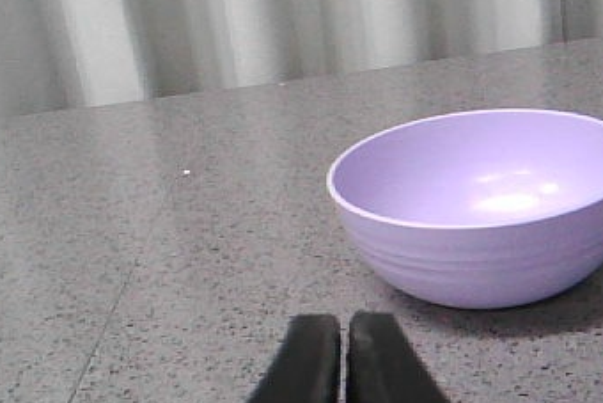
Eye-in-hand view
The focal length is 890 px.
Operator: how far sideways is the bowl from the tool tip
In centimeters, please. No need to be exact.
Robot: Right 7 cm
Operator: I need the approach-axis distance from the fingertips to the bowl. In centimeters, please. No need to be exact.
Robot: 30 cm
